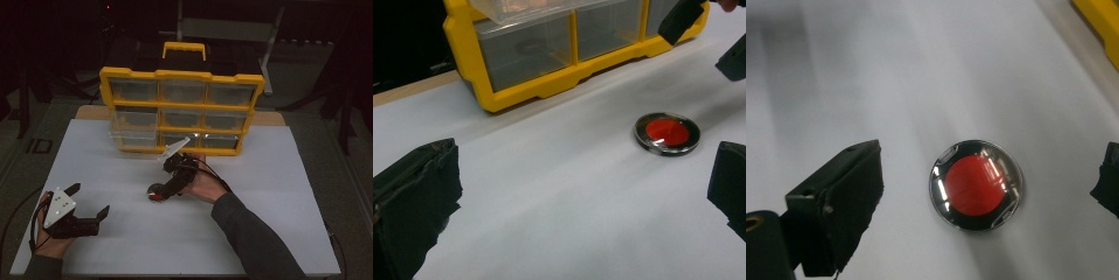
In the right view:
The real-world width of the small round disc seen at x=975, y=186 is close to six centimetres.
